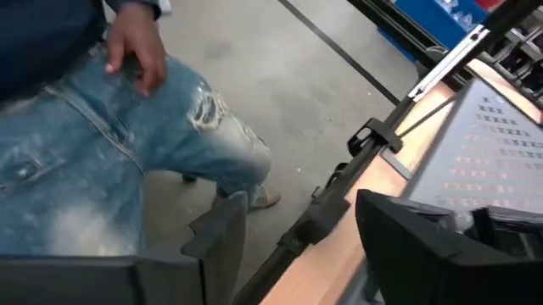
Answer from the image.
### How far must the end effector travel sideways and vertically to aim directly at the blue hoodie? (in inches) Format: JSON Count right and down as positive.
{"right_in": -10.2, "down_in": -3.1}

